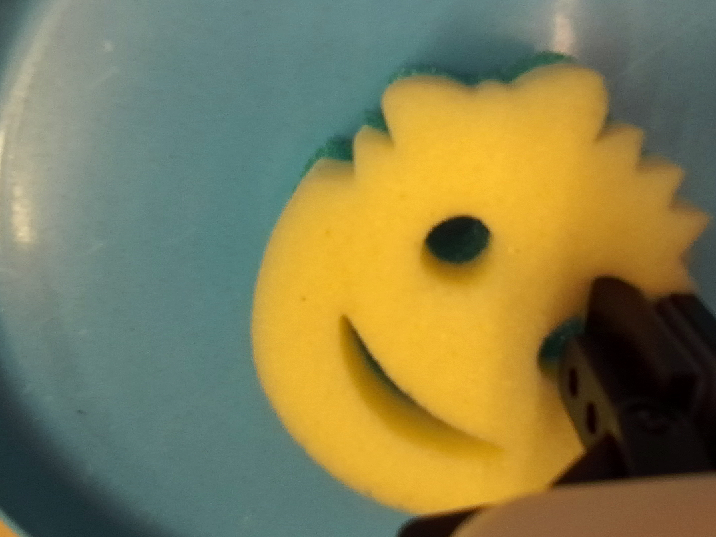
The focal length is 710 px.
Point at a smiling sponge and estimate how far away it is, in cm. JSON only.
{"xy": [497, 200], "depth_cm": 14.3}
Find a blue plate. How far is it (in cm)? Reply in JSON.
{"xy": [97, 125], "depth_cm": 16.6}
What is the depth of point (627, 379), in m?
0.129
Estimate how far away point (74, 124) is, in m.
0.166
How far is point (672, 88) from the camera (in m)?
0.173
